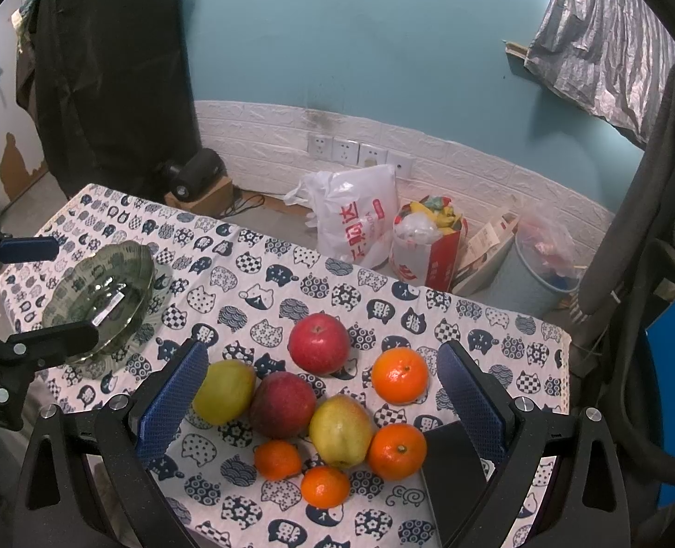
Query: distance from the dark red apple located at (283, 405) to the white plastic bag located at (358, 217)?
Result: 0.617 meters
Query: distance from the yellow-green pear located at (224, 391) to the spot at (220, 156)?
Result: 1.024 meters
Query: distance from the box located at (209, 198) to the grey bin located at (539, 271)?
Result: 1.091 meters
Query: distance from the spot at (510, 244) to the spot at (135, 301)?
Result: 0.873 meters
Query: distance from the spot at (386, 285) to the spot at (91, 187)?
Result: 0.792 meters
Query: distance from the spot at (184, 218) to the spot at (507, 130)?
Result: 0.784 meters
